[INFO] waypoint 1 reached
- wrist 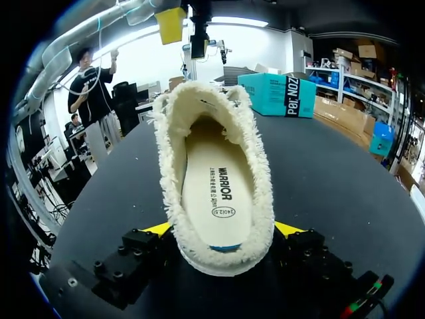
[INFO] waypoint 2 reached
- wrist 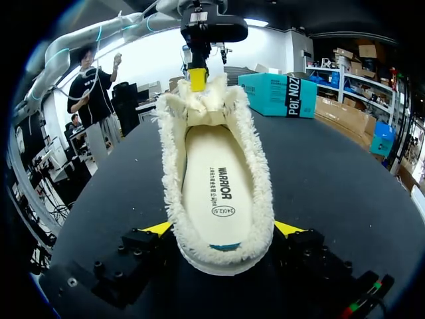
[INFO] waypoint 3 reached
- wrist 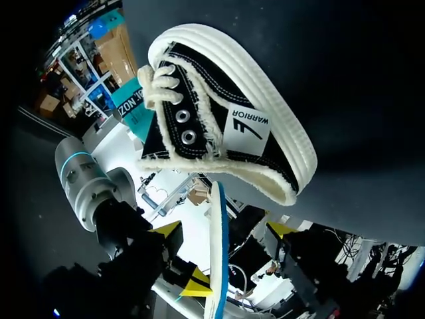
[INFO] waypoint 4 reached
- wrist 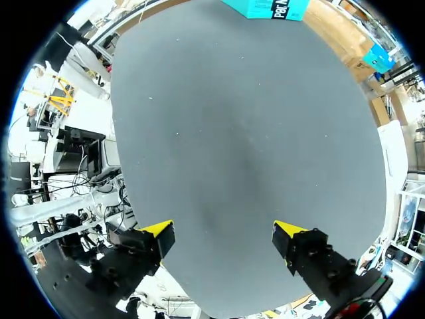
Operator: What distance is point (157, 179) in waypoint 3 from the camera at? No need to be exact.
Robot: 263 centimeters
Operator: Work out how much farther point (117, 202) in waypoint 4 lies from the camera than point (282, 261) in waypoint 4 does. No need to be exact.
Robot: 67 centimeters
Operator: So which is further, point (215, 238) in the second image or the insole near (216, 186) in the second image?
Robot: the insole near (216, 186) in the second image
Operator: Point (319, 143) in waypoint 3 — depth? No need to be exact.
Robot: 11 centimeters
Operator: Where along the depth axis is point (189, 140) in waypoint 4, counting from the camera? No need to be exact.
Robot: 24 centimeters
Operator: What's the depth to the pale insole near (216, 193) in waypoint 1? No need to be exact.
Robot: 10 centimeters
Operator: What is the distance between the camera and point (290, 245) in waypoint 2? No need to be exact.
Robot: 6 centimeters
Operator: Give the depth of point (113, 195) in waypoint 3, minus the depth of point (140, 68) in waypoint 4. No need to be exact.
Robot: -8 centimeters
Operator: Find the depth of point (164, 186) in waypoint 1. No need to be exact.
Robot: 8 centimeters
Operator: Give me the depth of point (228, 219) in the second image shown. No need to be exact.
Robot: 9 centimeters
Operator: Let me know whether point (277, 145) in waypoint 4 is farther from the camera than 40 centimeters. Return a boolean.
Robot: false
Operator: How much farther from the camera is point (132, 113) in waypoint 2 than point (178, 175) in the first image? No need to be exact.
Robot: 142 centimeters
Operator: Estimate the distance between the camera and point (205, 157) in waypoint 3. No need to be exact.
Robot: 10 centimeters
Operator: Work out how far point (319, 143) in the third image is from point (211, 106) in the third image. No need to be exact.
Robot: 10 centimeters
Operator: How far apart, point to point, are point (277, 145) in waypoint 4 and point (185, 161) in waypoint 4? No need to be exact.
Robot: 16 centimeters
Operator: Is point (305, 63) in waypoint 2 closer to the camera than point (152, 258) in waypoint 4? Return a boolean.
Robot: false
